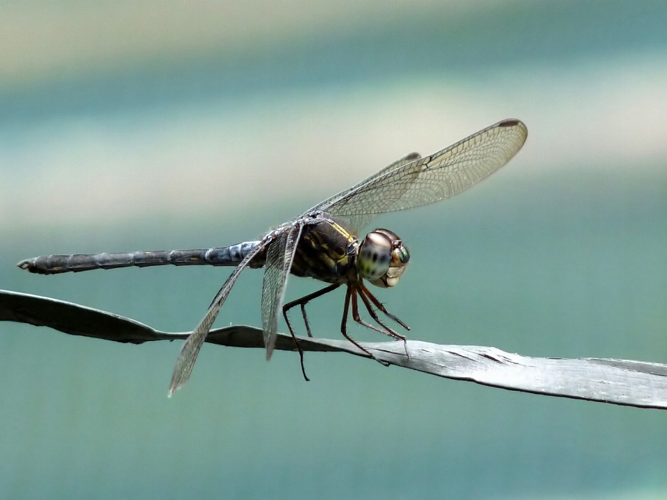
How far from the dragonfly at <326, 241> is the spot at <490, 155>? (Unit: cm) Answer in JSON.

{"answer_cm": 2.2}

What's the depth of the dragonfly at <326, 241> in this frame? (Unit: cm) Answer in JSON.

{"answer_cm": 8.9}

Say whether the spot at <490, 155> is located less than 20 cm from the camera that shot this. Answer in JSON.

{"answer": true}

